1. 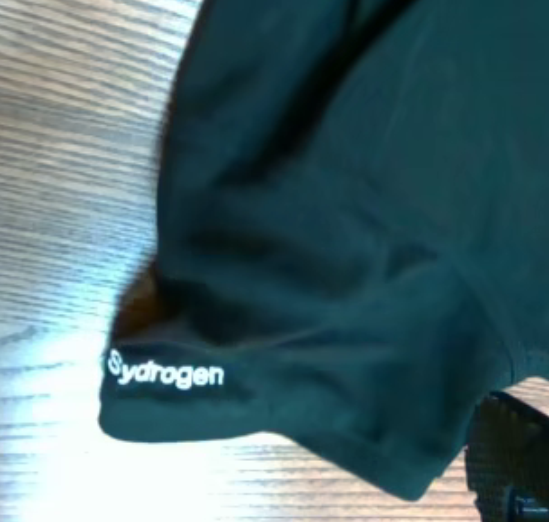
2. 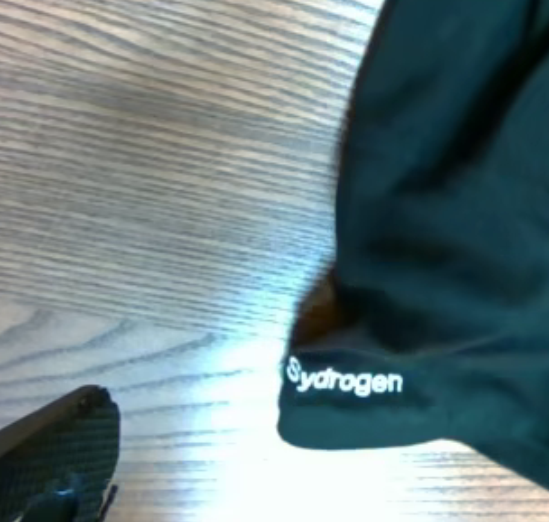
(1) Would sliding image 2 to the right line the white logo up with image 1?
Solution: no
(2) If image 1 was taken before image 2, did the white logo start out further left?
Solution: yes
